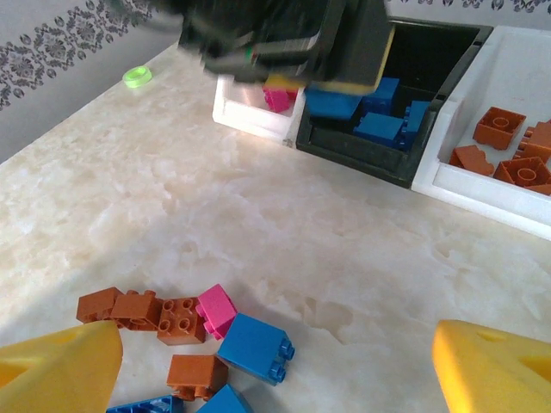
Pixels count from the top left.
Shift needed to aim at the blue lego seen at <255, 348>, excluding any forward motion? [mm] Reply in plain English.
Needs 14 mm left and 109 mm down to point at the blue lego seen at <255, 348>.
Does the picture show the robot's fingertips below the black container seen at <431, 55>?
Yes.
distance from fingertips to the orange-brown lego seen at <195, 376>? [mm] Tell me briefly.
About 158 mm from the orange-brown lego seen at <195, 376>.
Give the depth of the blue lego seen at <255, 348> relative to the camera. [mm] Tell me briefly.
About 226 mm from the camera.
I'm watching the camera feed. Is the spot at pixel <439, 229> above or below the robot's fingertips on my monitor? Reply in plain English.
The spot at pixel <439, 229> appears above the robot's fingertips in the image.
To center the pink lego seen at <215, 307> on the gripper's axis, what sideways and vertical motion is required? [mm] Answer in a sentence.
To line the gripper up with the pink lego seen at <215, 307> in its own frame, it should move 45 mm left and 102 mm down.
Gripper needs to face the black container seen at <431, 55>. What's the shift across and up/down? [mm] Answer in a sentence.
Slide 171 mm right and 65 mm up.
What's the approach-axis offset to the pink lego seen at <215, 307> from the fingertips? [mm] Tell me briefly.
126 mm or so.
